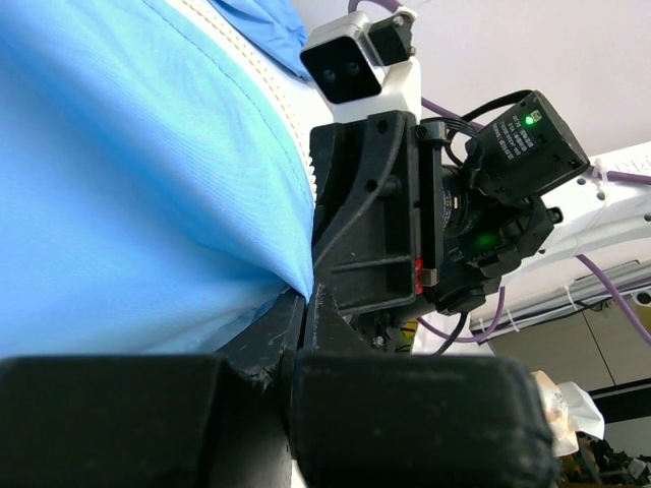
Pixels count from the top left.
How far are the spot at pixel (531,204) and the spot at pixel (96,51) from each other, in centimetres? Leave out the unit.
29.2

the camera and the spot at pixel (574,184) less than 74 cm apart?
Yes

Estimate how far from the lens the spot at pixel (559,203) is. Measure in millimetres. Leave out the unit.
322

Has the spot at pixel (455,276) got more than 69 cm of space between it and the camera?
No

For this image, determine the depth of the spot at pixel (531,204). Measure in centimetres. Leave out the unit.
30.1

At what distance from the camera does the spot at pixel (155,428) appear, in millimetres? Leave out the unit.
31

